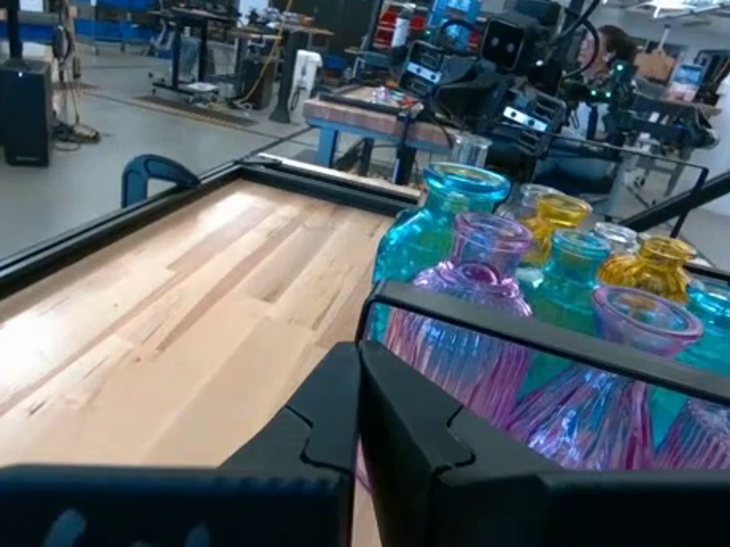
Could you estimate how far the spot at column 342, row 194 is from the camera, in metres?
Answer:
Somewhere near 0.773 metres.
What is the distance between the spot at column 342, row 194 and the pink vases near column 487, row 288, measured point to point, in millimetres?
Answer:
Close to 588 millimetres.
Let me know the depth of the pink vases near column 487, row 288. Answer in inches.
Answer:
The pink vases near column 487, row 288 sits about 8.1 inches away.
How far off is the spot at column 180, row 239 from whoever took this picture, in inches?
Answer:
About 21.6 inches.
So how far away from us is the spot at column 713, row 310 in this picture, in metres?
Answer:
0.281 metres from the camera.
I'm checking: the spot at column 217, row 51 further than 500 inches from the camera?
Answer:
no
